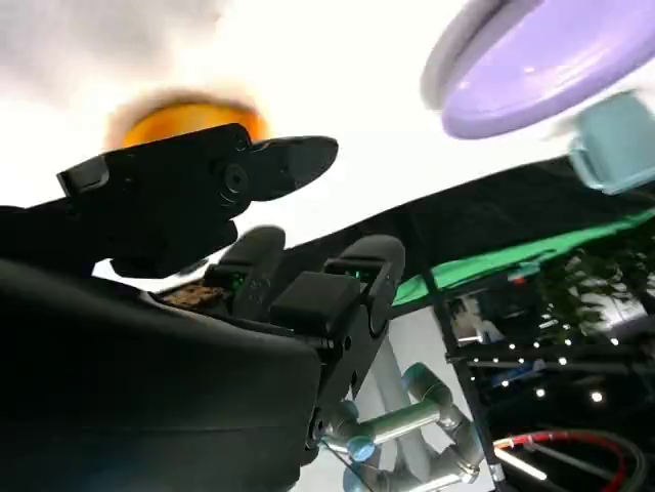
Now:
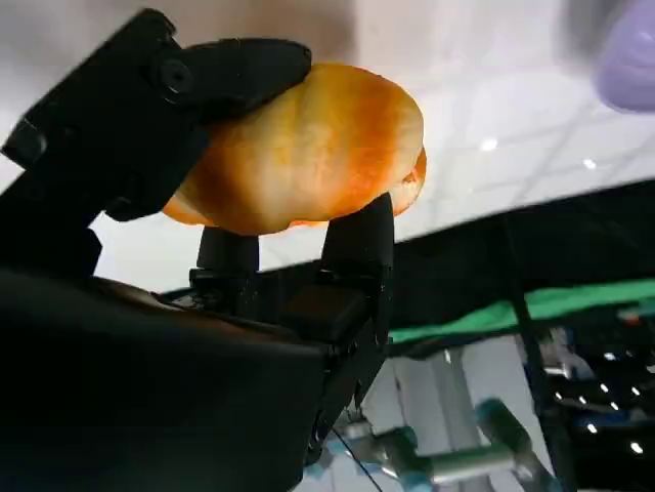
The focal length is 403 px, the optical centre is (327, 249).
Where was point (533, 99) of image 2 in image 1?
[410, 131]
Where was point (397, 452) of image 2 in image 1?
[342, 423]
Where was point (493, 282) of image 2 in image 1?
[406, 261]
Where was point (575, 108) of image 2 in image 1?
[438, 133]
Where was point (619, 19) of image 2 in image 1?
[444, 99]
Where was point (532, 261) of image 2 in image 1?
[434, 241]
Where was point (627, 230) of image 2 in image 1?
[502, 208]
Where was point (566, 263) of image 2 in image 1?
[460, 240]
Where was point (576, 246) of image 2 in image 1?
[466, 225]
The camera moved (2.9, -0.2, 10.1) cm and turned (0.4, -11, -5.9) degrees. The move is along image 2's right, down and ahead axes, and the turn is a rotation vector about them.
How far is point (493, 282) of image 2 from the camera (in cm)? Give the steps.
Same point in image 1: (406, 261)
Lens distortion: small
With the camera's turn undone = (406, 261) rotated by (-0.4, 11, 5.9) degrees = (489, 277)
Parallax in y = 277 - 282 = -5 px, too small to triangulate
Estimated depth ≈ 75.0 cm
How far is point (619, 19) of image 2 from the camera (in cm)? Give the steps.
Same point in image 1: (444, 99)
Lens distortion: small
With the camera's turn undone = (444, 99) rotated by (-0.4, 11, 5.9) degrees = (550, 108)
Parallax in y = 108 - 19 = 89 px
Pixels from centre = 108 - 249 = -141 px
Depth = (focal length · move down - pixels from centre · move ahead) / parallax = (403 · (-0.2) - (-141) · 10.1) / 89 = (-80.6 - (-1424.1)) / 89 = 1343.5 / 89 = 15.1 cm
